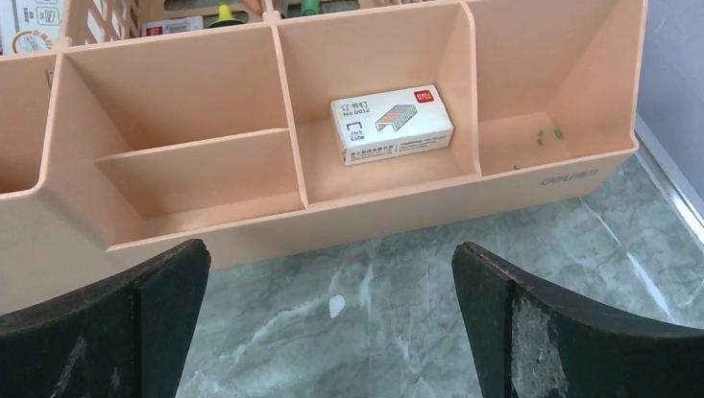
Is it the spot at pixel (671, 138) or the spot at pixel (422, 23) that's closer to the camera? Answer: the spot at pixel (422, 23)
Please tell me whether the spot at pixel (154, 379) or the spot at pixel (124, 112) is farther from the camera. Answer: the spot at pixel (124, 112)
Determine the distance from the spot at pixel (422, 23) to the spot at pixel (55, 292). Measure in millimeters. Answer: 201 mm
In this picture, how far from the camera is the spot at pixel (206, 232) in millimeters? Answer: 173 mm
